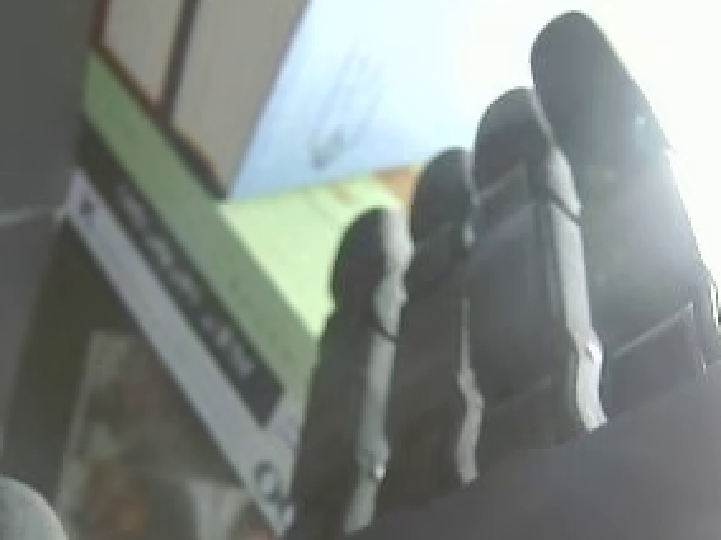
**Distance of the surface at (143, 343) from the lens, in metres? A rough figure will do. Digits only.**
0.34

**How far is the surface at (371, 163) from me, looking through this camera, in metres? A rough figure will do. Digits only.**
0.33

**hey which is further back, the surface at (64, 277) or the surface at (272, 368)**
surface at (64, 277)

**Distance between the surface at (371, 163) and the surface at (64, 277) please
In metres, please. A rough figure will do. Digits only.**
0.15

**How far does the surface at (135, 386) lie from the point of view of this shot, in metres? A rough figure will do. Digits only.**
0.34

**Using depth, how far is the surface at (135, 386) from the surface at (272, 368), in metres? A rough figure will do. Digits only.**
0.09

